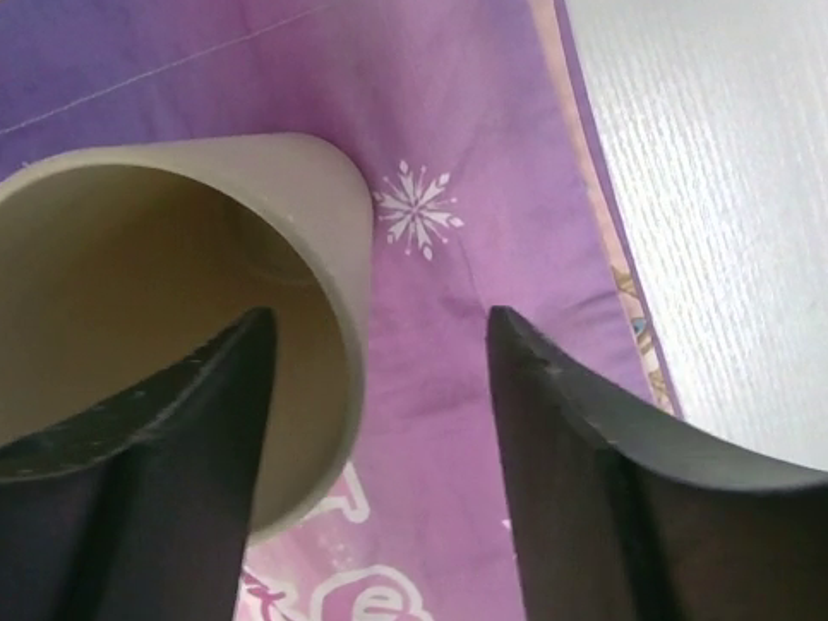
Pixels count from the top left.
Which way does the tan cup travel if it's shoved inward, toward the photo's middle, left or right?
=> right
Which way should the wrist camera pan, left or right, to bring the tan cup to the middle of the image?
=> left
